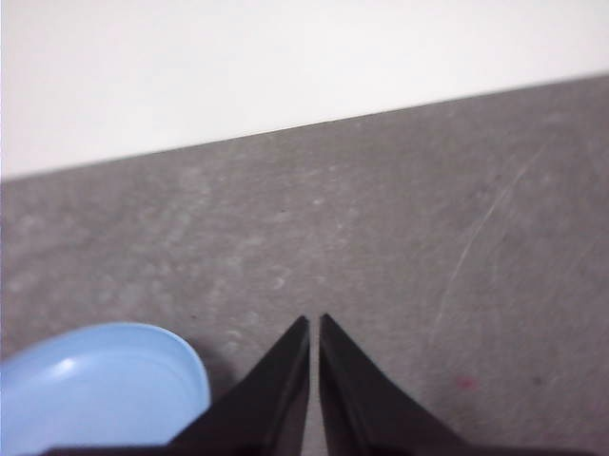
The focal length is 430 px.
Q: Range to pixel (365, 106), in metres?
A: Its depth is about 0.695m.
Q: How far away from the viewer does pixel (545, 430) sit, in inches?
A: Pixel (545, 430) sits about 8.4in away.
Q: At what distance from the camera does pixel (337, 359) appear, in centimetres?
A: I'd say 9.4cm.
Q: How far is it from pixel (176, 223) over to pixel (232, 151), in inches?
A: Estimated: 8.3in.
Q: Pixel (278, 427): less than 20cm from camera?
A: Yes
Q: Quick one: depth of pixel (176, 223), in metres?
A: Roughly 0.491m from the viewpoint.
